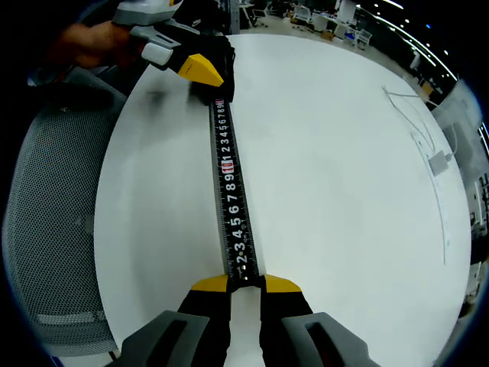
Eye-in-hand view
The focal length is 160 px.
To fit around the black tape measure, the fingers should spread 0.8 inches.
